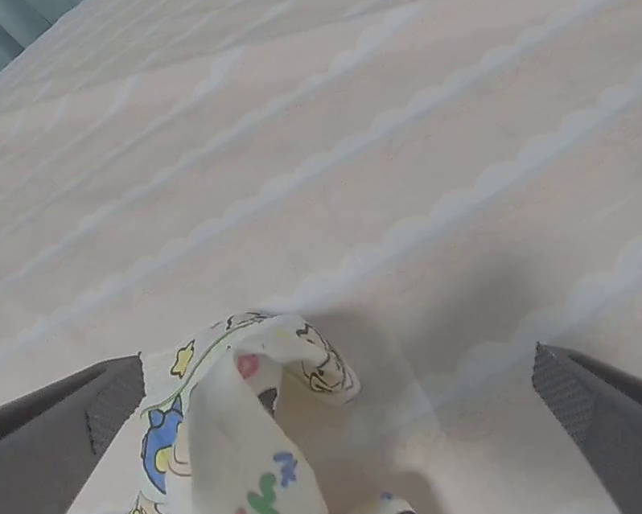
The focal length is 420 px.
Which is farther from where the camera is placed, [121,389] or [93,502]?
[93,502]

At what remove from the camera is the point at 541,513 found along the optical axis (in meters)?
0.15

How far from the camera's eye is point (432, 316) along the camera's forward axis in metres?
0.20

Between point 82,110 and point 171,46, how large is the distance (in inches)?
5.53

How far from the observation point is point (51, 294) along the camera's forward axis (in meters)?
0.33

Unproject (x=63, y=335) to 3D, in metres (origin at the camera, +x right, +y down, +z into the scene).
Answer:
(-0.198, 0.069, 0.301)

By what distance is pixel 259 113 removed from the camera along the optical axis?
310 millimetres

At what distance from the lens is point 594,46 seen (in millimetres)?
209

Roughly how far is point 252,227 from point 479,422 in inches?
6.79

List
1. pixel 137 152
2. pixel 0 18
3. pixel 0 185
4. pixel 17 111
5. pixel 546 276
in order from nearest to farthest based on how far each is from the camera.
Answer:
1. pixel 546 276
2. pixel 137 152
3. pixel 0 185
4. pixel 17 111
5. pixel 0 18

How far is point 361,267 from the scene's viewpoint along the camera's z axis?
226 mm

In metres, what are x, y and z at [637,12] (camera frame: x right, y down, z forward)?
(0.214, -0.150, 0.201)

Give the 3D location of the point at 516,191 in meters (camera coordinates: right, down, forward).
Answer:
(0.102, -0.031, 0.204)

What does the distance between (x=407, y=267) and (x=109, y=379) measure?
159 millimetres

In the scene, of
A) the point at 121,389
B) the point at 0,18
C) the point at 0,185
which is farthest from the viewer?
the point at 0,18

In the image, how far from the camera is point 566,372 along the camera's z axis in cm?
8.4

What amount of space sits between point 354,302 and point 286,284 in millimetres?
43

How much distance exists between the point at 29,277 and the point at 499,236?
15.60 inches

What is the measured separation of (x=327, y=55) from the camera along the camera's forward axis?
0.30 metres

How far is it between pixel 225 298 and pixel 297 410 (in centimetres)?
8.2

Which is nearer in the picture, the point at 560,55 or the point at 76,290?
the point at 560,55

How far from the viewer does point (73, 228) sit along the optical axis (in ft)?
1.16

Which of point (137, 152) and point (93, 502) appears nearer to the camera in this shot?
point (93, 502)
